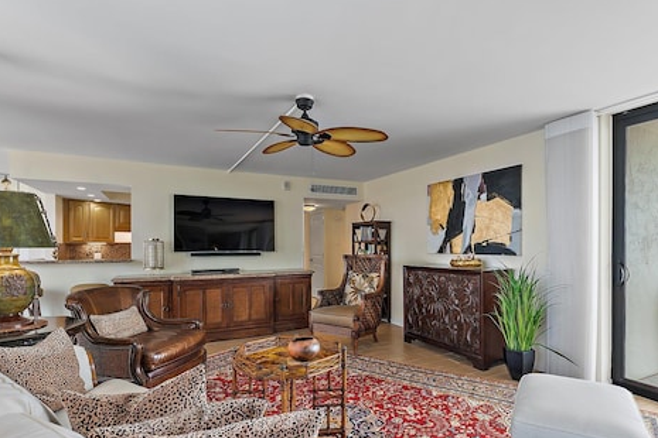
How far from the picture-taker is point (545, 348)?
3.31 meters

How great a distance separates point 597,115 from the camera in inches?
122

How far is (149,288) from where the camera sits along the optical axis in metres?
4.66

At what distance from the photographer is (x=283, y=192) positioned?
19.7 ft

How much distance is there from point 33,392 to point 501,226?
390cm

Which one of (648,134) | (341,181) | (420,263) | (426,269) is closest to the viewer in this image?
(648,134)

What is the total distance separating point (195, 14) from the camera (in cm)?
199

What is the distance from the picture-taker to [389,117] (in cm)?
340

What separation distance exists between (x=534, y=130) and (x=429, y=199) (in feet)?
5.49

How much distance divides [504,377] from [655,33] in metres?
2.73

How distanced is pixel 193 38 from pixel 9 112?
2208 millimetres

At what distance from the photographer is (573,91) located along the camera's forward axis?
8.98 feet

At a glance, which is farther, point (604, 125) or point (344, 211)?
point (344, 211)

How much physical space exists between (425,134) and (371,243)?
2502mm

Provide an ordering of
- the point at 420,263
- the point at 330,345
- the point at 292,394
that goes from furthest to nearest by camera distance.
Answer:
the point at 420,263 → the point at 330,345 → the point at 292,394

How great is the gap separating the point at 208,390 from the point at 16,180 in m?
3.59

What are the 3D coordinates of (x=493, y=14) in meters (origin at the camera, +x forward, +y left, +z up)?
(1.89, -0.79, 0.97)

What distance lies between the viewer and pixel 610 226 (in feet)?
10.1

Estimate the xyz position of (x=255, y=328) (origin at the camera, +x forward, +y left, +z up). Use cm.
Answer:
(514, 95, -146)

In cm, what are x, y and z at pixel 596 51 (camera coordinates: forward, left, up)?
(219, -153, 95)

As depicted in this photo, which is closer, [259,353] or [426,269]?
[259,353]

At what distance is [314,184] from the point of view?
243 inches
